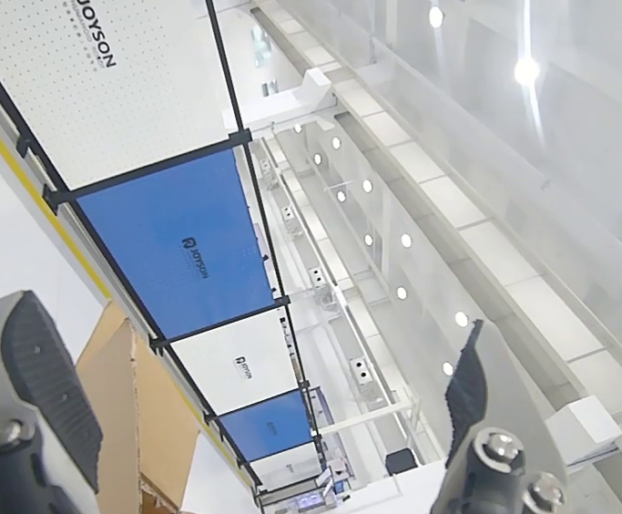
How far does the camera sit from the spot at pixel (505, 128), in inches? 288.7 in
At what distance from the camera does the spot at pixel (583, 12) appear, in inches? 214.5 in
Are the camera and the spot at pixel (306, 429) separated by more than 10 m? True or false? false
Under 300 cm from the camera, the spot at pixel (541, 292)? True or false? false
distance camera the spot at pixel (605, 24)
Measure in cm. 527.0 cm
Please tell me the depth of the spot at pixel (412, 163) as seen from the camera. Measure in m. 8.513 m
